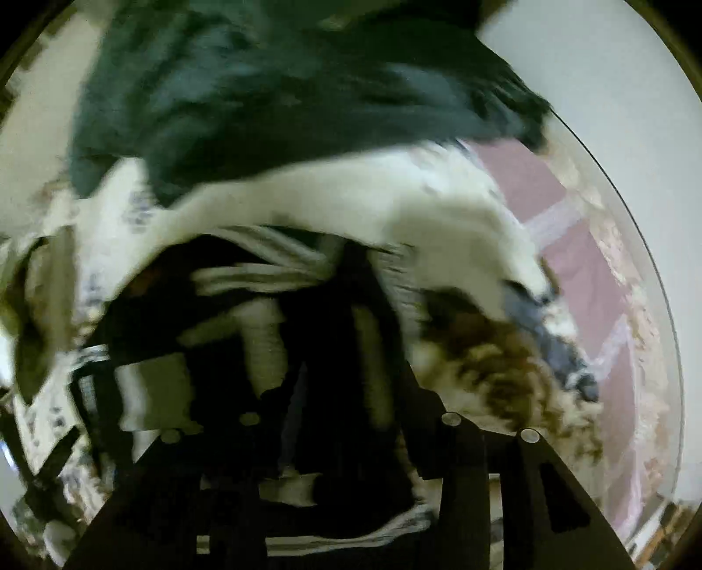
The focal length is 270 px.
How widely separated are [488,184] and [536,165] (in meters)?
0.070

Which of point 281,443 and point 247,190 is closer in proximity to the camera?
point 281,443

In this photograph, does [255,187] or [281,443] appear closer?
[281,443]

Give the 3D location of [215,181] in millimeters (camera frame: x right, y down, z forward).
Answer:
(-135, -130, 246)

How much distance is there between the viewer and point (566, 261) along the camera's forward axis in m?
0.163

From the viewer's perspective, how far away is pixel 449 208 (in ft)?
0.635

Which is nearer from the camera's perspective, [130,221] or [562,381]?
[562,381]

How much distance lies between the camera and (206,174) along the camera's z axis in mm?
243

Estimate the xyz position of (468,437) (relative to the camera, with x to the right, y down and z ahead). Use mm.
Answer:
(38, 40, 69)

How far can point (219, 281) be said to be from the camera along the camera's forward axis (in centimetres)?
21.1

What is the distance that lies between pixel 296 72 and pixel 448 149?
15.7cm

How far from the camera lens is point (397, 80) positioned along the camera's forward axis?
0.180m

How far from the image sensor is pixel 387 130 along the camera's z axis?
0.656 feet

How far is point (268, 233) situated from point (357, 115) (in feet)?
0.427

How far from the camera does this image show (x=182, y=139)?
22.6cm

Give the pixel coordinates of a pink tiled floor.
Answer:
(584, 263)

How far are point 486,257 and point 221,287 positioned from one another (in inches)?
8.26

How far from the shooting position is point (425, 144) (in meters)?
0.202
